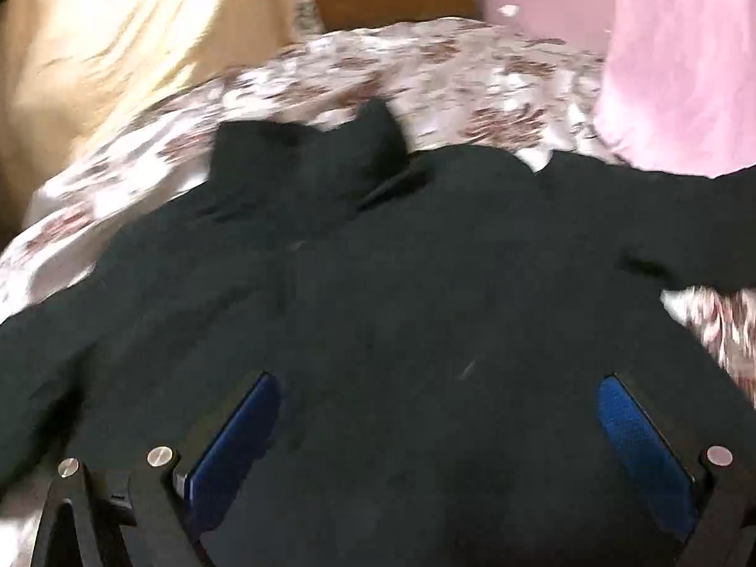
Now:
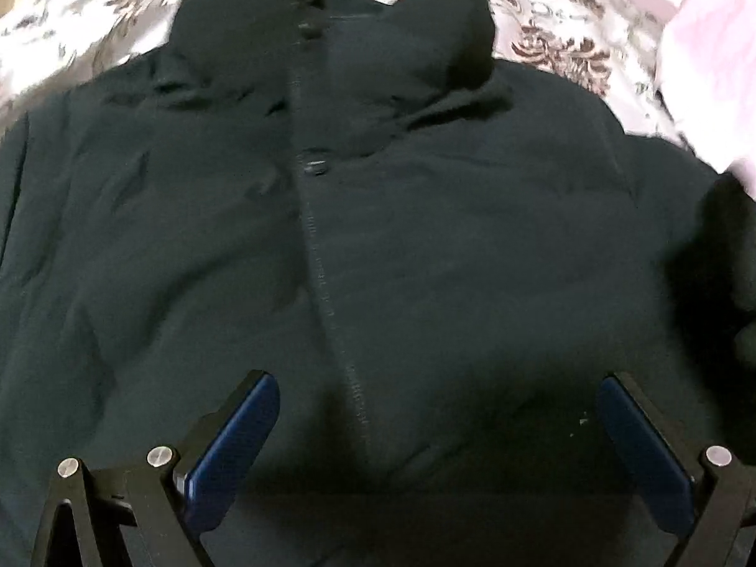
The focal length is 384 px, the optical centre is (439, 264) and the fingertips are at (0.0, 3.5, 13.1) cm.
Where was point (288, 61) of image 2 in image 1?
[277, 183]
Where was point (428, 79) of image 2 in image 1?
[365, 177]
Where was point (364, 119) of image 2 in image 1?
[327, 210]
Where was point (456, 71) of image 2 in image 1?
[382, 168]
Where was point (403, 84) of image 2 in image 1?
[349, 183]
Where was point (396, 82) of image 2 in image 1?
[343, 184]
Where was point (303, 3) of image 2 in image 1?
[283, 142]
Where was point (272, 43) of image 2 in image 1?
[266, 173]
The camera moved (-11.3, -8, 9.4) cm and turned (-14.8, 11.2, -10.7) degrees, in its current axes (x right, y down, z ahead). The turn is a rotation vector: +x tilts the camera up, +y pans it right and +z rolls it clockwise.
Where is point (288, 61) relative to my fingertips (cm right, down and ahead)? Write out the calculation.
Same point in image 1: (277, 183)
Lens distortion: noticeable, but triangulation still works here
Without the rotation = (277, 183) rotated by (14.8, -11.2, 10.7) degrees = (187, 9)
Shift in x = 187 - 288 = -101 px
Pixels from centre = 187 - 439 = -252 px
Depth = (focal length × move right - pixels from centre × move ahead) / shift = (384 × (-11.3) - (-252) × 9.4) / (-101) = (-4339.2 - (-2368.8)) / (-101) = -1970.4 / (-101) = 19.5 cm
Right of the camera ≈ -9.1 cm
Down from the camera ≈ -12.2 cm
Offset = (right, down, depth) - fingertips = (-9.1, -12.2, 19.5) - (0.0, 3.5, 13.1) = (-9.1, -15.7, 6.4) cm
Between the fingers? no
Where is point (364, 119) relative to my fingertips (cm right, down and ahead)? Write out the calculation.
Same point in image 1: (327, 210)
Lens distortion: small
Without the rotation = (327, 210) rotated by (14.8, -11.2, 10.7) degrees = (250, 61)
Shift in x = 250 - 364 = -114 px
Pixels from centre = 250 - 439 = -189 px
Depth = (focal length × move right - pixels from centre × move ahead) / shift = (384 × (-11.3) - (-189) × 9.4) / (-114) = (-4339.2 - (-1776.6)) / (-114) = -2562.6 / (-114) = 22.5 cm
Right of the camera ≈ -4.7 cm
Down from the camera ≈ -9.1 cm
Offset = (right, down, depth) - fingertips = (-4.7, -9.1, 22.5) - (0.0, 3.5, 13.1) = (-4.7, -12.6, 9.4) cm
Between the fingers? no
